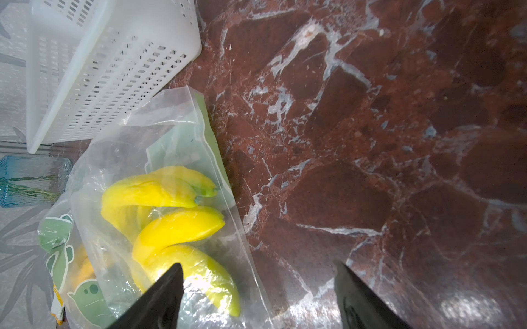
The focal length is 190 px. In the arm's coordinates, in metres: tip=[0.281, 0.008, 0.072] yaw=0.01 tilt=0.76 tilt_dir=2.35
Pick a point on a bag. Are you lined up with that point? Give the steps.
Bag: at (147, 199)
Going straight down, the gripper lands at: (304, 236)
Offset right in the picture ≈ -0.137 m
Offset up in the picture ≈ 0.024 m
Picture right, in the arm's axes = (cos(yaw), sin(yaw)) = (cos(0.01), sin(0.01)) = (1.000, 0.010)
Picture up, in the arm's axes = (-sin(yaw), cos(yaw)) = (-0.010, 1.000)
Move = offset right × picture right + offset up × picture up = -0.137 × (1.000, 0.010) + 0.024 × (-0.010, 1.000) = (-0.137, 0.023) m
Goal = tip + move = (0.281, 0.008) + (-0.137, 0.023) = (0.144, 0.031) m
Length of the move = √((-0.137)² + 0.023²) = 0.139 m
Lined up (within 0.02 m)? 0.139 ≥ 0.02, so no
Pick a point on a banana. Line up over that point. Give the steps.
Banana: at (185, 225)
Going straight down, the gripper lands at: (304, 236)
Offset right in the picture ≈ -0.097 m
Offset up in the picture ≈ 0.004 m
Picture right, in the arm's axes = (cos(yaw), sin(yaw)) = (cos(0.01), sin(0.01)) = (1.000, 0.010)
Picture up, in the arm's axes = (-sin(yaw), cos(yaw)) = (-0.010, 1.000)
Move = offset right × picture right + offset up × picture up = -0.097 × (1.000, 0.010) + 0.004 × (-0.010, 1.000) = (-0.097, 0.003) m
Goal = tip + move = (0.281, 0.008) + (-0.097, 0.003) = (0.184, 0.011) m
Length of the move = √((-0.097)² + 0.003²) = 0.097 m
Lined up before the move (within 0.02 m)? 0.097 ≥ 0.02, so no
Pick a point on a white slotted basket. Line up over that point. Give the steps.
White slotted basket: at (108, 50)
Going straight down, the gripper lands at: (304, 236)
Offset right in the picture ≈ -0.144 m
Offset up in the picture ≈ 0.149 m
Picture right, in the arm's axes = (cos(yaw), sin(yaw)) = (cos(0.01), sin(0.01)) = (1.000, 0.010)
Picture up, in the arm's axes = (-sin(yaw), cos(yaw)) = (-0.010, 1.000)
Move = offset right × picture right + offset up × picture up = -0.144 × (1.000, 0.010) + 0.149 × (-0.010, 1.000) = (-0.145, 0.148) m
Goal = tip + move = (0.281, 0.008) + (-0.145, 0.148) = (0.136, 0.156) m
Length of the move = √((-0.145)² + 0.148²) = 0.207 m
Lined up before the move (within 0.02 m)? 0.207 ≥ 0.02, so no
